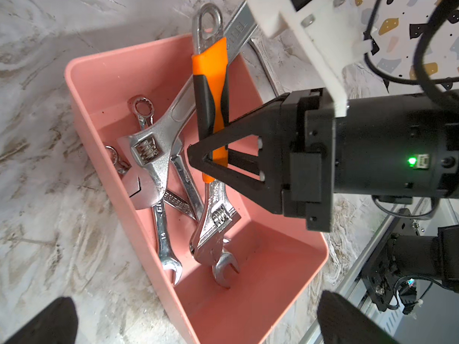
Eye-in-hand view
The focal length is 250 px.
**To point the jaws dead-on at the salmon-pink storage box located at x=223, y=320, how much should they move horizontally and vertically in the gripper's own frame?**
right 2.3 cm; down 13.8 cm

**Say how far the tool tip is from the big wrench located at x=145, y=148.**
15.4 cm

